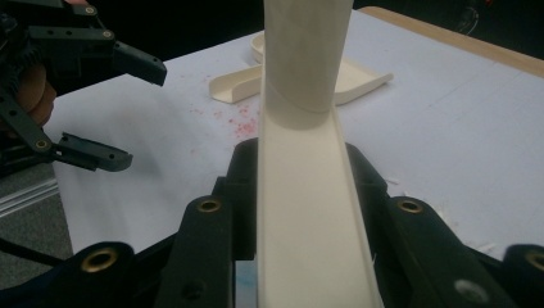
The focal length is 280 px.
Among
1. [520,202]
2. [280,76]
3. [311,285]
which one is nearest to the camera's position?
[311,285]

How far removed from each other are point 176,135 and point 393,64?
281mm

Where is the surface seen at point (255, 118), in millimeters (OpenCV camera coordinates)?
(-16, -36, 289)

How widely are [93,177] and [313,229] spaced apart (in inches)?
9.27

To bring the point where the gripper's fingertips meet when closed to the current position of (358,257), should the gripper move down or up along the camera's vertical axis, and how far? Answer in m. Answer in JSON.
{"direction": "down", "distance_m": 0.018}

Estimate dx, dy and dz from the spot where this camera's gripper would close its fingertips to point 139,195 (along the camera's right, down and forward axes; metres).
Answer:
(-0.116, 0.027, 0.113)

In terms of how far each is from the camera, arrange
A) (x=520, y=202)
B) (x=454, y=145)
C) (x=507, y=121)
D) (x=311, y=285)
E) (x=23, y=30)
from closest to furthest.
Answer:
(x=311, y=285), (x=23, y=30), (x=520, y=202), (x=454, y=145), (x=507, y=121)

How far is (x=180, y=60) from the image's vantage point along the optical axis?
0.382m

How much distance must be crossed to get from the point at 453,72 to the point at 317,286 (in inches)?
14.76

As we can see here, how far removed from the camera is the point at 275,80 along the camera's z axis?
0.301 feet

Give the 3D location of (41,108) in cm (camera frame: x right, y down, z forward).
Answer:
(-16.9, -3.3, 20.4)

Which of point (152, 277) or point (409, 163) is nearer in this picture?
point (152, 277)

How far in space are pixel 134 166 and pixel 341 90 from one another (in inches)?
8.97

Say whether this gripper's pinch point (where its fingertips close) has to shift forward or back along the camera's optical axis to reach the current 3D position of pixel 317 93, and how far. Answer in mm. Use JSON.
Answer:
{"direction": "back", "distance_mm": 21}

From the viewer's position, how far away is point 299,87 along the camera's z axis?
0.089 meters

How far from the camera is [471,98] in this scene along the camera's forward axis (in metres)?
0.305

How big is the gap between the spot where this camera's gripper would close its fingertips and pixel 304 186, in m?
0.032

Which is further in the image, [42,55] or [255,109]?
[255,109]

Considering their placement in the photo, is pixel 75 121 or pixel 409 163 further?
pixel 75 121

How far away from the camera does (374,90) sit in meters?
0.318

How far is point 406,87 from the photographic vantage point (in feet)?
1.052

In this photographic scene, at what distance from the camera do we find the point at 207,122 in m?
0.286

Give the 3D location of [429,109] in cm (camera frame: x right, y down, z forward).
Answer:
(16.6, -4.6, 29.2)

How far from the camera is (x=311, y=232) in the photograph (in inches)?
2.79

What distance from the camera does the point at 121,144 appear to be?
0.881 ft

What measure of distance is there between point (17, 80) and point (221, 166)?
14.8 centimetres

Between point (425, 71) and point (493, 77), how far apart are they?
76mm
